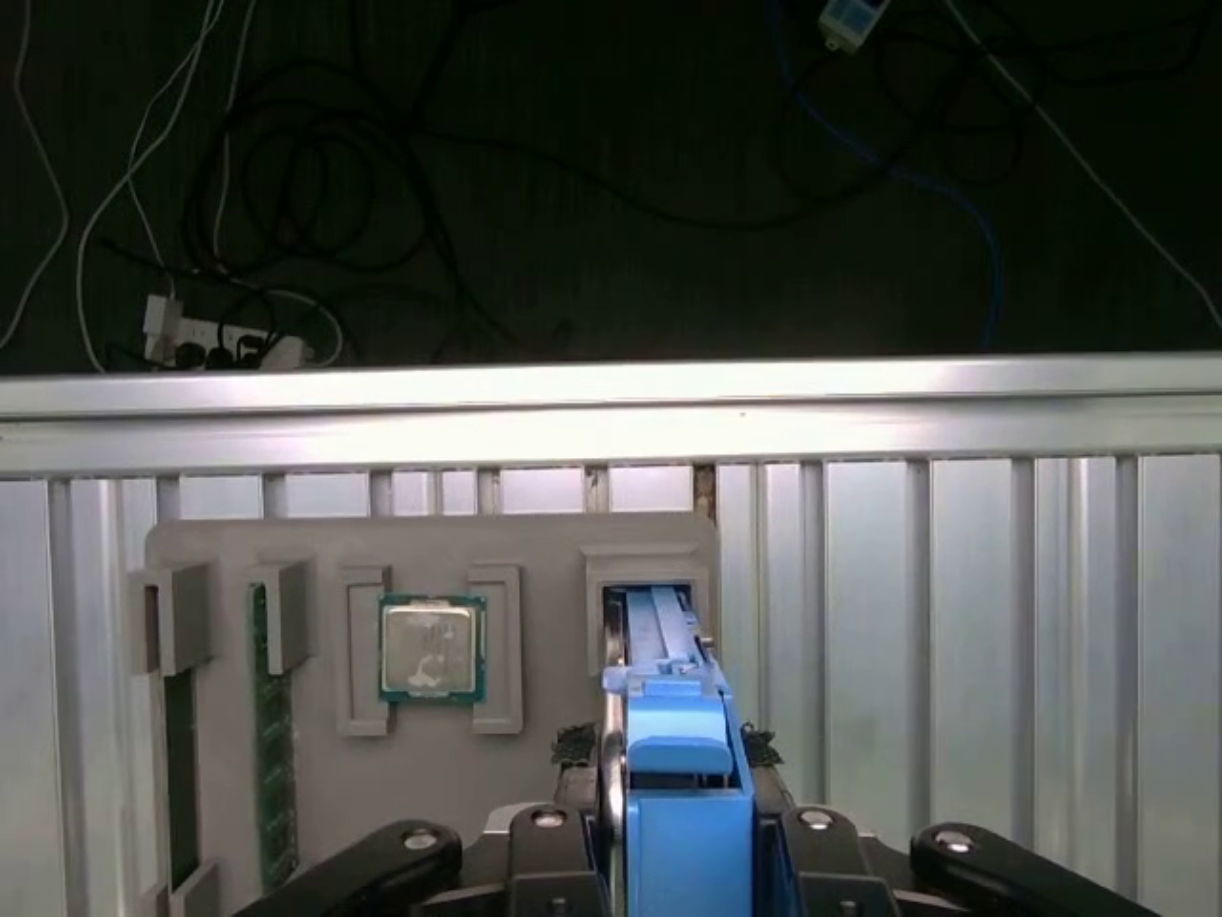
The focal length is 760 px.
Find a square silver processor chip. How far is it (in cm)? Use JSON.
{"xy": [434, 652], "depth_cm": 25.7}
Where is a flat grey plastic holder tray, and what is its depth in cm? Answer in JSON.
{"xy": [556, 554], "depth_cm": 26.9}
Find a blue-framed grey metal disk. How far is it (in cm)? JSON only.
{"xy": [678, 831], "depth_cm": 12.0}
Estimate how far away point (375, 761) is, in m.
0.27
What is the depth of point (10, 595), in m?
0.27
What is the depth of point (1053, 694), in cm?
28.1
